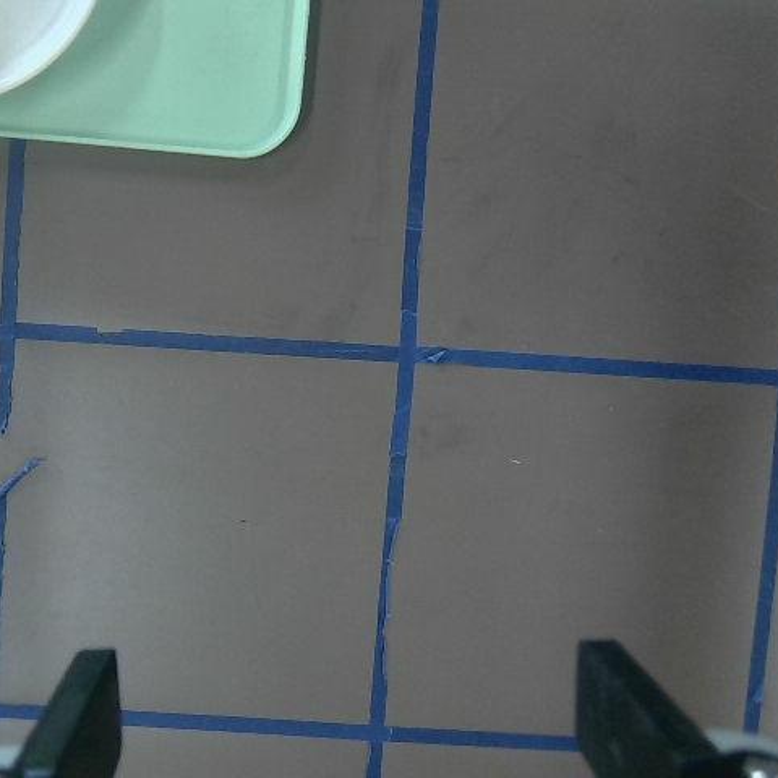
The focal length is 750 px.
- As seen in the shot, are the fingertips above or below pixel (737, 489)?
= below
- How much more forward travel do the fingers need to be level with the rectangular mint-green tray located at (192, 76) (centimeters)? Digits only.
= 31.1
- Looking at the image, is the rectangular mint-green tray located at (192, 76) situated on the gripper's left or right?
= left
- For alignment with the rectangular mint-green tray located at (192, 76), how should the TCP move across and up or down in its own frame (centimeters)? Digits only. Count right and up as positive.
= (-7.1, 21.4)
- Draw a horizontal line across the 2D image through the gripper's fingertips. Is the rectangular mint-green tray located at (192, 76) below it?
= no
